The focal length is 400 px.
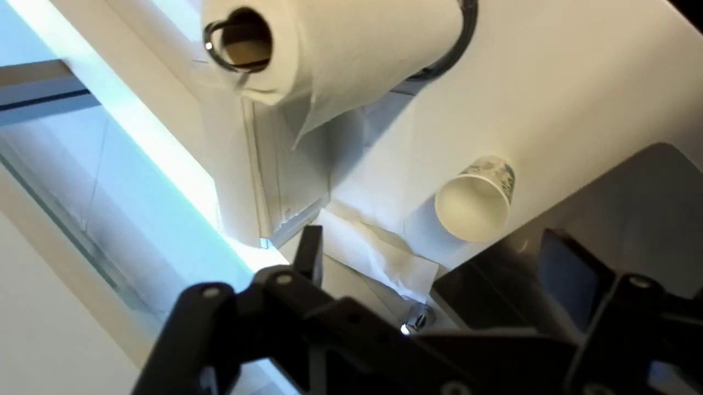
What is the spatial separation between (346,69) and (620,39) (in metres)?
0.33

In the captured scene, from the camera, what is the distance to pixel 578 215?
52.9 cm

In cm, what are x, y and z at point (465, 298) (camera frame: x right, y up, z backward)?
(22.9, -20.5, -83.4)

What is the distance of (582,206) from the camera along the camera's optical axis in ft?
1.71

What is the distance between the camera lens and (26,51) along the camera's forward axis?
91.5 cm

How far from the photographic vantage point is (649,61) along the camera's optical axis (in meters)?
0.43

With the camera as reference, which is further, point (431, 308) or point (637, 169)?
point (431, 308)

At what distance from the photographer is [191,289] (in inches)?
4.25

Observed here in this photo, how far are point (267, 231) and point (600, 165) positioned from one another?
448 millimetres

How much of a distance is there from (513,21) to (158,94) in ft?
2.07

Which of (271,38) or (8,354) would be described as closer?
(271,38)

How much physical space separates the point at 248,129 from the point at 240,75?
9.20 inches

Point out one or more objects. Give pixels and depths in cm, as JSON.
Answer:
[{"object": "roll", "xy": [379, 44], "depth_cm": 32.8}, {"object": "paper towel", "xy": [325, 102], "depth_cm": 29.9}]

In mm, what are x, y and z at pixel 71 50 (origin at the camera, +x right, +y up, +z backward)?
(-544, 287, -774)

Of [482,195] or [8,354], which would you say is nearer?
[482,195]

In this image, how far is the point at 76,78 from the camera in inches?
31.75

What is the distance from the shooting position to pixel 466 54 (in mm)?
517

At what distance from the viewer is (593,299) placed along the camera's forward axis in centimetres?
12.6
